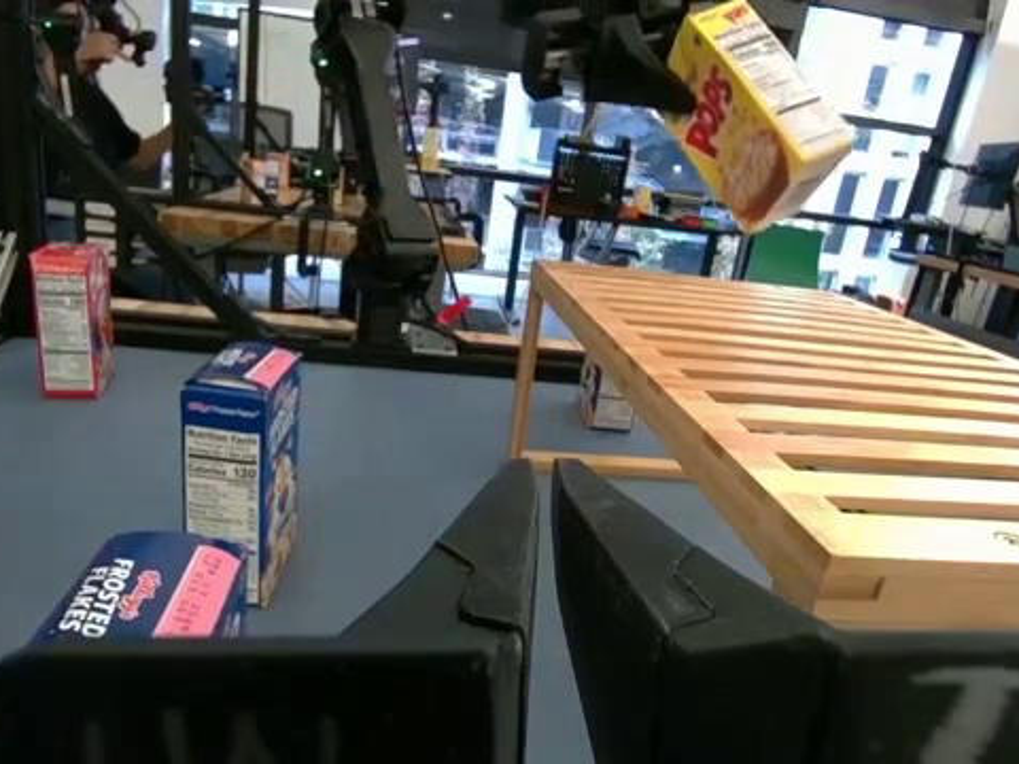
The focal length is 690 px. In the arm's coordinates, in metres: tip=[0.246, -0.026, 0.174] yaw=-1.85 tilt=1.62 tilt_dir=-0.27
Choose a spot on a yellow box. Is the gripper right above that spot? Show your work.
Yellow box: at (756, 111)
Where the gripper would land: (525, 634)
Error right in the image: about 0.131 m
Error up in the image: about 0.319 m
Image right, in the arm's axes = (cos(yaw), sin(yaw)) = (cos(-1.85), sin(-1.85)) = (-0.276, -0.961)
Image up, in the arm's axes = (-sin(yaw), cos(yaw)) = (0.961, -0.276)
Move = error right * image right + error up * image up = 0.131 * (-0.276, -0.961) + 0.319 * (0.961, -0.276) = (0.270, -0.214) m
New position = tip + move = (0.246, -0.026) + (0.270, -0.214) = (0.516, -0.240) m
Length of the move = sqrt(0.270^2 + (-0.214)^2) = 0.345 m
Lined up (within 0.02 m)? 0.345 >= 0.02, so no
